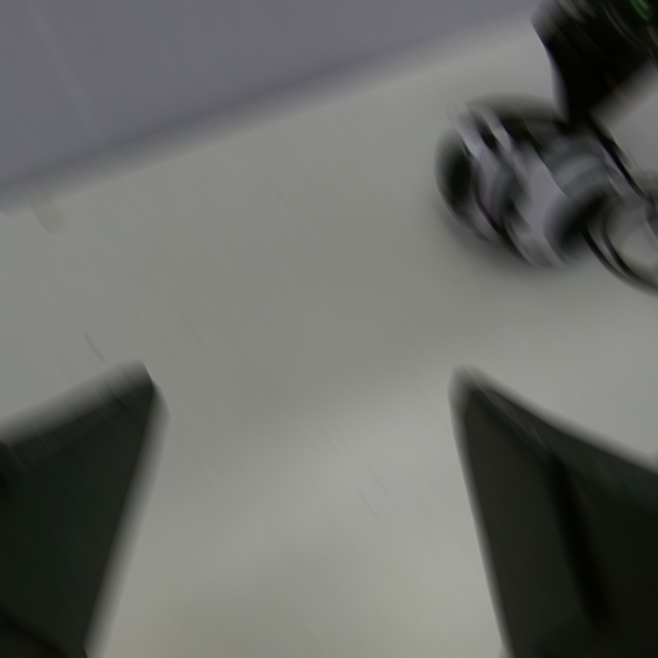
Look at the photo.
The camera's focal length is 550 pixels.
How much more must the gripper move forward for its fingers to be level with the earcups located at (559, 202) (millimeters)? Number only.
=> 258
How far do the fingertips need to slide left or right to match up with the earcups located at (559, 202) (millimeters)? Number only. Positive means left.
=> -183
